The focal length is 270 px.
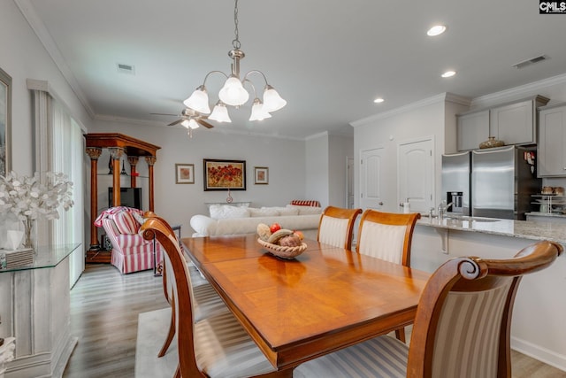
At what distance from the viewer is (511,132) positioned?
3.73 metres

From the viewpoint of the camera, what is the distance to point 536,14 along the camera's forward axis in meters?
2.26

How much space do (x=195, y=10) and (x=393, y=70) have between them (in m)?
2.32

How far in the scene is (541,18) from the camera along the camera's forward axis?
231 centimetres

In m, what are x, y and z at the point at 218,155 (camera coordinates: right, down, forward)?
(-1.52, -0.80, 6.48)

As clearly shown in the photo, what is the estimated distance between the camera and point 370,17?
7.52 feet

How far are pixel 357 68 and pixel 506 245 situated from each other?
2355 millimetres

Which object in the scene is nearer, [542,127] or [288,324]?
[288,324]

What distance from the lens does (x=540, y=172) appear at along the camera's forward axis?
139 inches

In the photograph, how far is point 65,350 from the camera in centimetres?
192

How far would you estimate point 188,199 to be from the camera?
6133 mm

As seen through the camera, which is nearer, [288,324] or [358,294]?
[288,324]

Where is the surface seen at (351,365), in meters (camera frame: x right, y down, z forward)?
(0.28, 0.71, 1.10)

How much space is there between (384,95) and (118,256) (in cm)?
464

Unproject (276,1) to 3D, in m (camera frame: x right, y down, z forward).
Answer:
(-0.05, -1.43, 2.08)

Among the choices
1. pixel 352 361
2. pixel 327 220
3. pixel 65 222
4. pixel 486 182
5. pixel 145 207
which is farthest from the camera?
pixel 145 207

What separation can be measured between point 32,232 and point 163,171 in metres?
3.98

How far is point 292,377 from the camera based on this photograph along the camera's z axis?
1.18m

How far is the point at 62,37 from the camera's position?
8.41 ft

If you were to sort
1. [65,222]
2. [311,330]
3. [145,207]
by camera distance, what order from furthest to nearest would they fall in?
[145,207], [65,222], [311,330]

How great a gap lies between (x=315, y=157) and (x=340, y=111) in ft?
7.57

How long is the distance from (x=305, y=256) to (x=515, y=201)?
10.5 ft

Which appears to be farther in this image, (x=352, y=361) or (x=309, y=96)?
(x=309, y=96)
